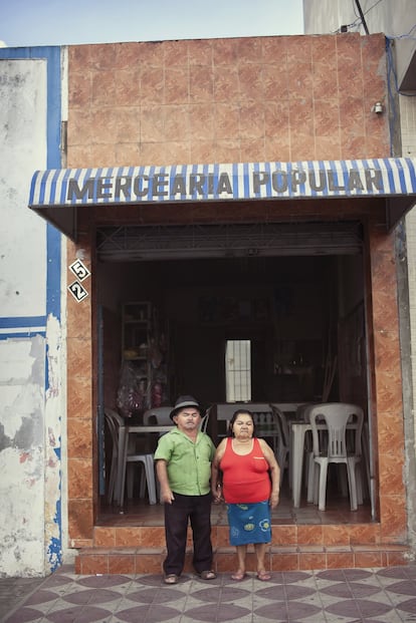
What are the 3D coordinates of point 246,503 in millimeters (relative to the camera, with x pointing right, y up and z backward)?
(324, -1608, -6355)

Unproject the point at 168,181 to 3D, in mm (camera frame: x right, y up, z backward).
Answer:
(-329, 1082, -6281)

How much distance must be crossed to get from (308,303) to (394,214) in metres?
9.10

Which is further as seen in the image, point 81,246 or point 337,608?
point 81,246

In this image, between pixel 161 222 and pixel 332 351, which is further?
pixel 332 351

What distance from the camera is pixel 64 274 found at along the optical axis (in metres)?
7.29

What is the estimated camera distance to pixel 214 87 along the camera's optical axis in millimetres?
7340

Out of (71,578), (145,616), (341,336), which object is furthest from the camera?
(341,336)

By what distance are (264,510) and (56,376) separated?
7.67 ft

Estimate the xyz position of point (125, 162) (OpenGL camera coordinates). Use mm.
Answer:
(-799, 1443, -7309)

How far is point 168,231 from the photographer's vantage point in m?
7.59

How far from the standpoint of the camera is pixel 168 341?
14430 millimetres

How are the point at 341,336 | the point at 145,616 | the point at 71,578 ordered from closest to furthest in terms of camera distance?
the point at 145,616 → the point at 71,578 → the point at 341,336

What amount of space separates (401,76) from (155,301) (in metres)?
8.78

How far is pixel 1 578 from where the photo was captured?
6.96 m

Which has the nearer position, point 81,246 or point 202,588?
point 202,588

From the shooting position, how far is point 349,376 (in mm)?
11250

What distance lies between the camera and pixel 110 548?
23.0 feet

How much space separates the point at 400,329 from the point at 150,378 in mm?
5250

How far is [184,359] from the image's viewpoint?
54.8 ft

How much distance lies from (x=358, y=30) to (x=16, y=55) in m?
5.17

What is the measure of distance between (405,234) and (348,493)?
344 cm

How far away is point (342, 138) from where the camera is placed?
7227 millimetres
